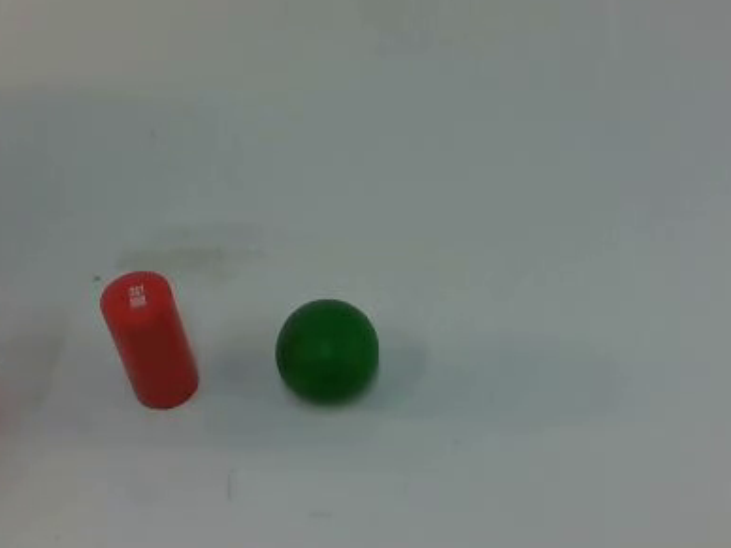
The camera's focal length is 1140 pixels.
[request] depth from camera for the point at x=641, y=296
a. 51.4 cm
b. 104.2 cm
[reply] a
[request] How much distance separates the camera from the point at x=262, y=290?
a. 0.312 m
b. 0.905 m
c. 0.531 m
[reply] c
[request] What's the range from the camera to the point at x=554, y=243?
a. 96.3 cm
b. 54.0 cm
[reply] b
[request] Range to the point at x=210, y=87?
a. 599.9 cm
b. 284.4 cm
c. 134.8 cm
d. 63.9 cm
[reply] d
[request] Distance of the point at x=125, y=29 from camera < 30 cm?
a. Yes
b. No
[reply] b
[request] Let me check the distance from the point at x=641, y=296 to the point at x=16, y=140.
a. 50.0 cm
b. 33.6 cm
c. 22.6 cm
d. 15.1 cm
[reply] b
